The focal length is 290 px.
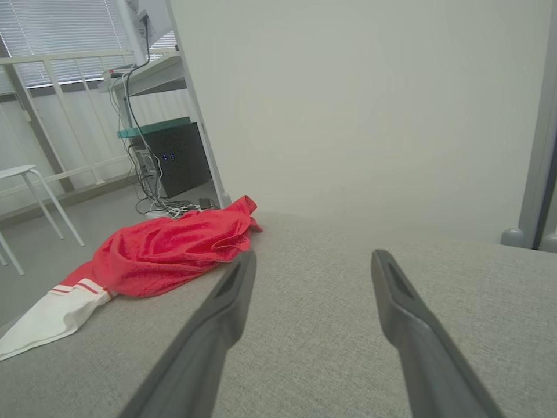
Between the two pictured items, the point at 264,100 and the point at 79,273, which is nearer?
the point at 79,273

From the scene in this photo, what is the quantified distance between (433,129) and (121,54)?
2.70 meters

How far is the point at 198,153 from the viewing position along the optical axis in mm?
2359

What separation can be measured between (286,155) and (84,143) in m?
2.24

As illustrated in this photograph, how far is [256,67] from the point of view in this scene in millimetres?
821

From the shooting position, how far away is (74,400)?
0.23 m

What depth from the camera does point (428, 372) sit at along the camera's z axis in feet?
0.19

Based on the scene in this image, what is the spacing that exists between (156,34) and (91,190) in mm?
1533

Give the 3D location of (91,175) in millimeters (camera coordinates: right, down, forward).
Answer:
(-1508, -265, 2501)

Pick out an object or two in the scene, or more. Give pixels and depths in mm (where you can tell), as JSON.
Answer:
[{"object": "white stool", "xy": [1, 176]}, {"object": "garment", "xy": [164, 255], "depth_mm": 365}]

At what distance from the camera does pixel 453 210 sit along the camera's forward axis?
0.60 metres

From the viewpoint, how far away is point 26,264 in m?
1.58

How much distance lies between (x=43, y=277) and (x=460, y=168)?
1.74 m

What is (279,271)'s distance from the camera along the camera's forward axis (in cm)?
32.4

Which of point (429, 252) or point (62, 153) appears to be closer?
point (429, 252)

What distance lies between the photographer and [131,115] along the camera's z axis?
170.9cm

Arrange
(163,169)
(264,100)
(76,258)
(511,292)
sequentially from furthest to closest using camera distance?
(163,169) → (76,258) → (264,100) → (511,292)

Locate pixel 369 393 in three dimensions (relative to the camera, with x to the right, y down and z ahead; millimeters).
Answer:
(58, 118, 169)
